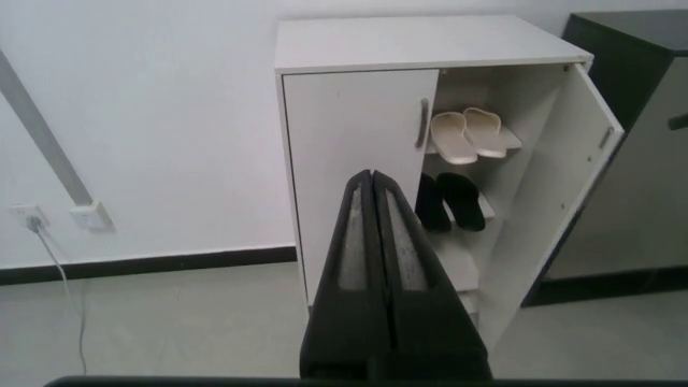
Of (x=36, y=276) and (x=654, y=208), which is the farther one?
(x=36, y=276)

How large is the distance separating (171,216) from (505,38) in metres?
0.935

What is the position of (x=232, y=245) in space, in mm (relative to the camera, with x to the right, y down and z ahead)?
(-353, 155, 1113)

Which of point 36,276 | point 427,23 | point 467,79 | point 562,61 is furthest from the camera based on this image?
point 36,276

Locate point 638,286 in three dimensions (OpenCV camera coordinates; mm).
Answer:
(937, 287, 1107)

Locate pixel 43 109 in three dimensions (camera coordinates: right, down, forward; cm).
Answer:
(-65.5, -19.1, 75.8)

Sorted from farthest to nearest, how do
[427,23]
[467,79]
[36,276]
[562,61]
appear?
1. [36,276]
2. [467,79]
3. [427,23]
4. [562,61]

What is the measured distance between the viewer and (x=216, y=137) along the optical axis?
2.795ft

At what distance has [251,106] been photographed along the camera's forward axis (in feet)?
2.664

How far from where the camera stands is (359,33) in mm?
616

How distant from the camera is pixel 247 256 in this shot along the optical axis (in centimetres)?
114.1

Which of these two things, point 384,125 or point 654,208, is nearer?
point 384,125

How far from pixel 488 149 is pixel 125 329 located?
1.082 meters

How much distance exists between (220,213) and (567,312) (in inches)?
42.88

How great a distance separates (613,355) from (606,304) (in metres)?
0.169

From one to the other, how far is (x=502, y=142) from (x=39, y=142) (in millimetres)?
1017

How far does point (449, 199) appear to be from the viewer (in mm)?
897

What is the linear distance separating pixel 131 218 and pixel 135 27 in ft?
1.769

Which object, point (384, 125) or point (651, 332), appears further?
point (651, 332)

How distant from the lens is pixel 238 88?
77.9 cm

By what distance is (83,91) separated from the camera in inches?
29.29

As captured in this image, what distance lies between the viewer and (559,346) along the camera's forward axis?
3.262 feet

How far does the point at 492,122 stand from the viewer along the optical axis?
2.432 ft
